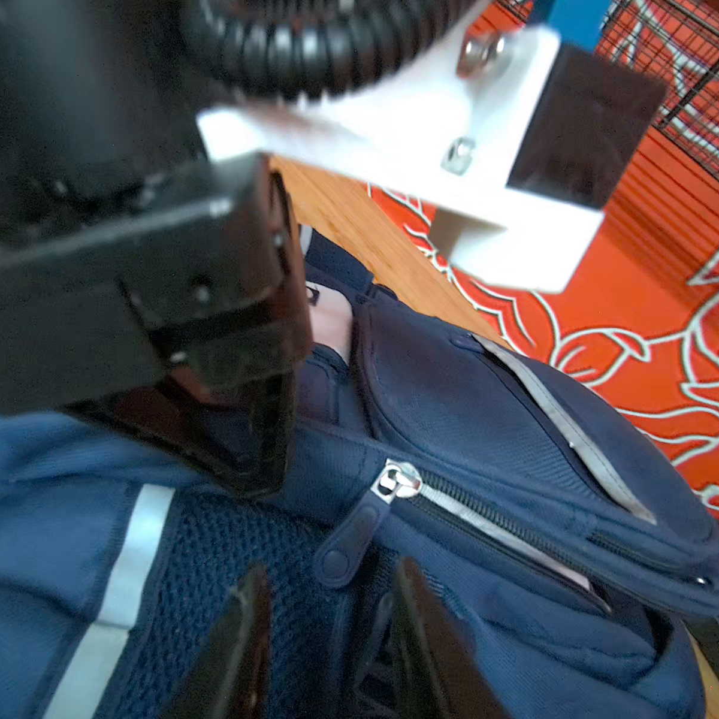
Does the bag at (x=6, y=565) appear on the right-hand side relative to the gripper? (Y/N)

N

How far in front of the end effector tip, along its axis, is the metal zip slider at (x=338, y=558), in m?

Roughly 0.02 metres.

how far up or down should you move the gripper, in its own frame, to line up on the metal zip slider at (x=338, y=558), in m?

Down: 0.02 metres.

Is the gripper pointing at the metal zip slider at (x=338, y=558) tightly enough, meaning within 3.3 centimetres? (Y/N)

Y

